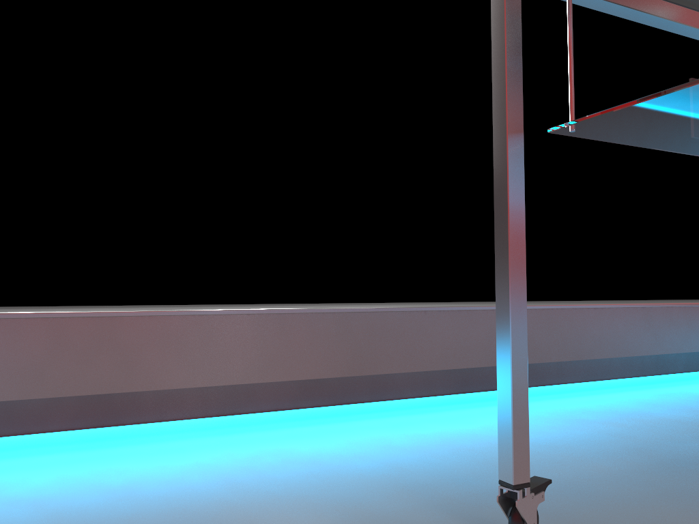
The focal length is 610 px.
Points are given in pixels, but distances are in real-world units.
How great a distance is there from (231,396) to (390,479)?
611 mm

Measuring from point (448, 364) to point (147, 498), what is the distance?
820 mm

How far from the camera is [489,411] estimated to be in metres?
1.46

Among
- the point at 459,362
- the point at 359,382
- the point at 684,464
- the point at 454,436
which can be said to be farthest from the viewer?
the point at 359,382

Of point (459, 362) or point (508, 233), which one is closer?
point (508, 233)

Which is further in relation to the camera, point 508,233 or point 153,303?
point 153,303

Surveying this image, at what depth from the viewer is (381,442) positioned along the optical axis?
3.80ft

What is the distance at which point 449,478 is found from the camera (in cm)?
93

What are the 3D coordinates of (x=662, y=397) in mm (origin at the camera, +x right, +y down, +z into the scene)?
(853, 369, 1649)

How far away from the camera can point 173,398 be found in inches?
54.0

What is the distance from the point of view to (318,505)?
81 centimetres

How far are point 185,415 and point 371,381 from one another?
48cm

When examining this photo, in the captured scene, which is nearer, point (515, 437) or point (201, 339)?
point (515, 437)

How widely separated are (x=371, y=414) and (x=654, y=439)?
1.96 feet

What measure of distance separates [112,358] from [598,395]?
50.3 inches

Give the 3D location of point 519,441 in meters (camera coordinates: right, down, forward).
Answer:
(0.19, 0.20, 0.66)

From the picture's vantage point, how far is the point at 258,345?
1259 millimetres

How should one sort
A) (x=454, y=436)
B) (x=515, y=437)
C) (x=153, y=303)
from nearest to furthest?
(x=515, y=437)
(x=454, y=436)
(x=153, y=303)

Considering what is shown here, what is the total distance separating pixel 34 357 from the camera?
1.07 m

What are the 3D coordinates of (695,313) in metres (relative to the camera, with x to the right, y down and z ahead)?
(1.09, 0.16, 1.90)

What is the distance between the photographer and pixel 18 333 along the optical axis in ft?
3.49

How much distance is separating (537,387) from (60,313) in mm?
1341

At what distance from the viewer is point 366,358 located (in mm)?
1372
